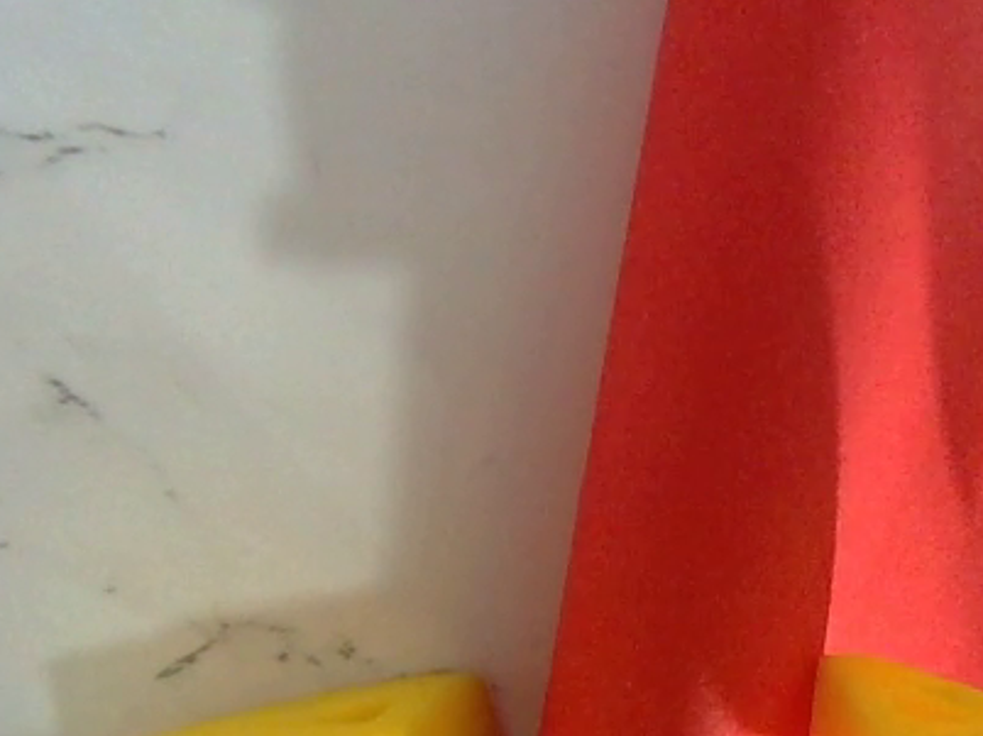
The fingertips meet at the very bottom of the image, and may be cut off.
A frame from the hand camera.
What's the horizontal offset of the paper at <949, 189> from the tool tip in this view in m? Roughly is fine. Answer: 0.03 m to the right.
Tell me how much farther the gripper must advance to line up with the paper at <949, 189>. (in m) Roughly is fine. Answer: About 0.02 m.
